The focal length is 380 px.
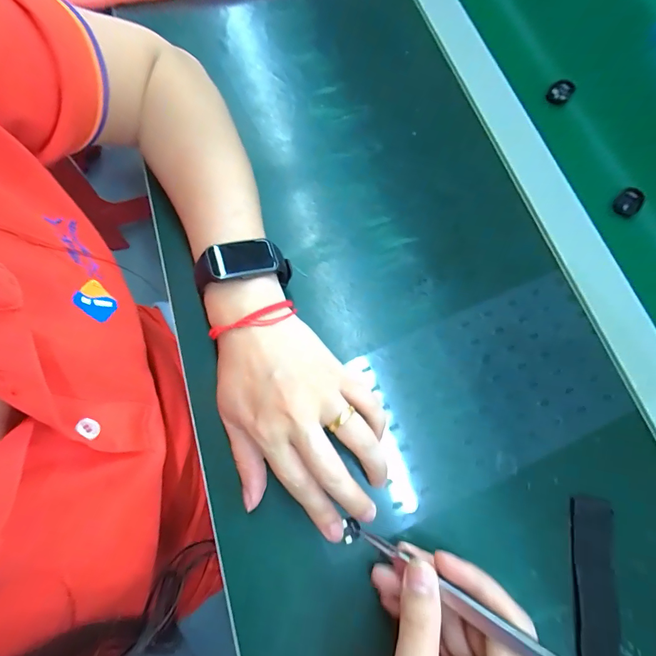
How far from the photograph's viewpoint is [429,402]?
10.53 inches

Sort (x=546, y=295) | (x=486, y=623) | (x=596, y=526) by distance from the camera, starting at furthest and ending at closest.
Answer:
1. (x=546, y=295)
2. (x=596, y=526)
3. (x=486, y=623)

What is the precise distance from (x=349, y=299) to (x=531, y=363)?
0.471 ft

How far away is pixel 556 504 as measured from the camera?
0.247 meters

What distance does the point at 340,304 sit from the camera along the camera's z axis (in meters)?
0.306

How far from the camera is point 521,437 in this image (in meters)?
0.260

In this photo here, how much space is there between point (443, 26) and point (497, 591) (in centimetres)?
52.5

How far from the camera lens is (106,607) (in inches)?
7.12

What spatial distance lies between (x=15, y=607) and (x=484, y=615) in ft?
0.659

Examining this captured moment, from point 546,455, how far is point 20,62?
1.281ft

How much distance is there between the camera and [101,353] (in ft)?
0.717

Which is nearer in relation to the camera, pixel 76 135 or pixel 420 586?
pixel 420 586

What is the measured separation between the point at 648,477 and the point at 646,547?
0.139ft

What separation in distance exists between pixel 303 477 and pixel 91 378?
5.19 inches

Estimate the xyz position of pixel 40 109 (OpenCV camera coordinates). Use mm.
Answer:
(-161, -122, 211)

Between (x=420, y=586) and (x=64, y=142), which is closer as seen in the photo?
(x=420, y=586)

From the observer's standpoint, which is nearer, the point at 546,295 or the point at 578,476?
the point at 578,476

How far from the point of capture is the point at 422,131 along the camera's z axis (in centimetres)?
33.7

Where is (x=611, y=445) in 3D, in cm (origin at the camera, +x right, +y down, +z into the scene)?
(19.3, 8.0, 25.6)

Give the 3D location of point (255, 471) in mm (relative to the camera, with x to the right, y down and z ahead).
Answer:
(-46, 90, 237)

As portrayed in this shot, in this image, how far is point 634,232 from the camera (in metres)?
0.666

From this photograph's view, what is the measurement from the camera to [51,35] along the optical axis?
0.205m

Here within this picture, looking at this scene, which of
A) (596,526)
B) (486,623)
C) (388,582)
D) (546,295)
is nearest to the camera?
(486,623)
